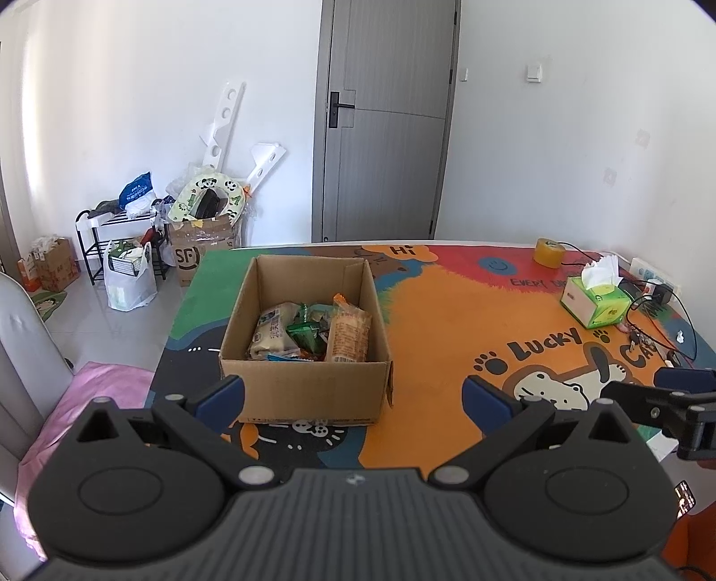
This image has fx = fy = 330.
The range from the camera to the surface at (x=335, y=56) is 1.5 m.
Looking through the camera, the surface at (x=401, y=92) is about 1.7 m away.
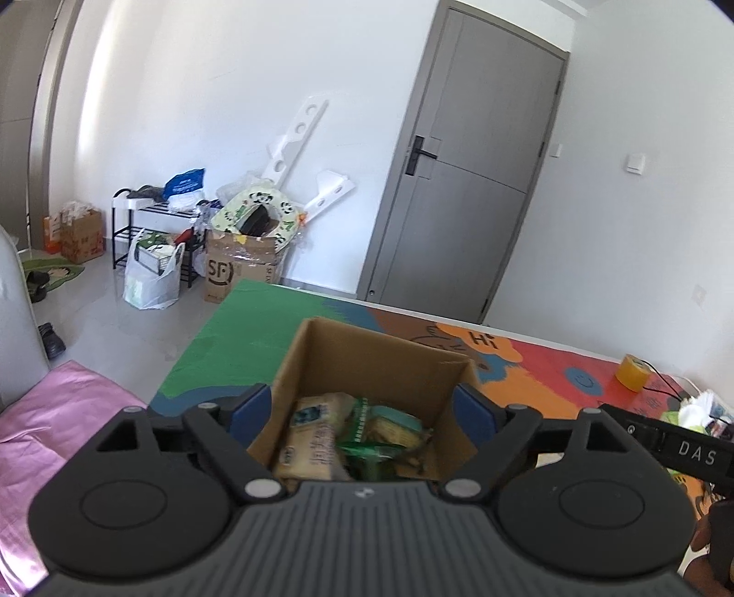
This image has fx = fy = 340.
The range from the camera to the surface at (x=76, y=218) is 1.5 m.
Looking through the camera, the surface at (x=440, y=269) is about 2.0 m away.
